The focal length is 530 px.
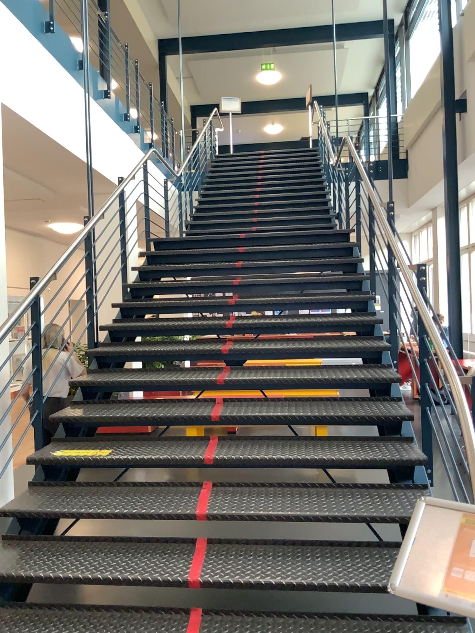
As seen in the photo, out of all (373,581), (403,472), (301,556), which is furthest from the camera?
(403,472)

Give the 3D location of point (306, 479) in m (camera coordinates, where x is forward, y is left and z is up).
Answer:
(2.79, -0.37, -0.90)

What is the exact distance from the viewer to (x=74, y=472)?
2939 mm

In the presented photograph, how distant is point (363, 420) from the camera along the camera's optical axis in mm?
3135

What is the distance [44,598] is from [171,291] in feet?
8.74

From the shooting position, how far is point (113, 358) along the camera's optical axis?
379cm

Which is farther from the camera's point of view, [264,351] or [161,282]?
[161,282]

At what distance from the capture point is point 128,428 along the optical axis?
3.24 meters

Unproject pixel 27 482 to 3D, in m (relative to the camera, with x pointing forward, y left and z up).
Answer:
(2.94, 1.17, -0.97)

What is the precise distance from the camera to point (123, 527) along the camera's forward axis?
255 cm

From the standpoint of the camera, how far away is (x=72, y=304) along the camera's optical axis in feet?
12.0

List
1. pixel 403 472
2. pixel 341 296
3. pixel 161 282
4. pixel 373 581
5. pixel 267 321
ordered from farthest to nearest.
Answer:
pixel 161 282, pixel 341 296, pixel 267 321, pixel 403 472, pixel 373 581

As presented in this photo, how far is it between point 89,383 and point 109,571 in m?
1.62

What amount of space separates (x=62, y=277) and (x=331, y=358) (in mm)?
1910

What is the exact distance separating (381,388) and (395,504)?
915 millimetres

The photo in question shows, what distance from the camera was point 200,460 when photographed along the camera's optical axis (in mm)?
2963

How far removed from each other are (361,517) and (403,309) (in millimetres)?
1662

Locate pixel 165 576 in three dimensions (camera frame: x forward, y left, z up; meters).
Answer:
(2.23, 0.30, -1.13)

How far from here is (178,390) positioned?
3.48 metres

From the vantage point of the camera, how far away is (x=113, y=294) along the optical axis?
4.42m

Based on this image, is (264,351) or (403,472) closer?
(403,472)

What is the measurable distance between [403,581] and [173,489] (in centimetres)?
164

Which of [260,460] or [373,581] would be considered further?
[260,460]
